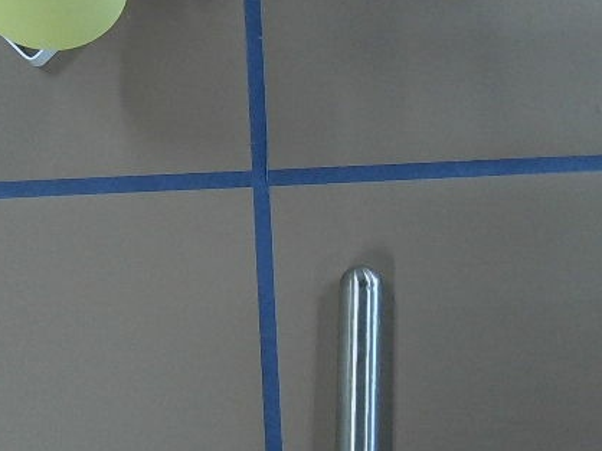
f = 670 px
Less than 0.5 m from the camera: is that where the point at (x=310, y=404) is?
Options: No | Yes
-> Yes
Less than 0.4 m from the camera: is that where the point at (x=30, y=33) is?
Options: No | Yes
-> Yes
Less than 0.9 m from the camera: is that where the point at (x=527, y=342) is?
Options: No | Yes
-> Yes
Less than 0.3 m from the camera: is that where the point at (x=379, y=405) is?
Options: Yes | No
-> No
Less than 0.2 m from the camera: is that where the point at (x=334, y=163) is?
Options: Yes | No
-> No
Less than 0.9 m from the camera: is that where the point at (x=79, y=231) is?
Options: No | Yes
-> Yes
